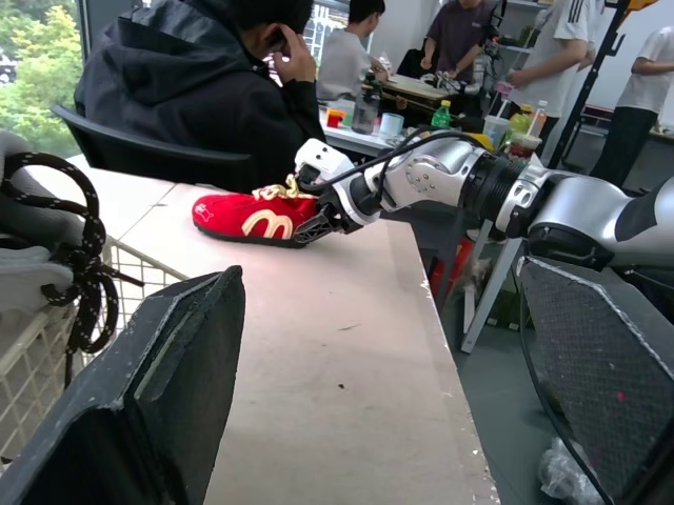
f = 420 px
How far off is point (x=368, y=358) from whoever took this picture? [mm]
381 millimetres
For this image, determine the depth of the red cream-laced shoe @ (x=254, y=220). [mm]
495 millimetres
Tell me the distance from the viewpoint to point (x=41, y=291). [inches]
6.0 inches
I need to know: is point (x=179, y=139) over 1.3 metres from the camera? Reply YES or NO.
NO
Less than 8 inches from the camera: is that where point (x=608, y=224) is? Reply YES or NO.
NO
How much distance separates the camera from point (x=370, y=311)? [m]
0.444 metres
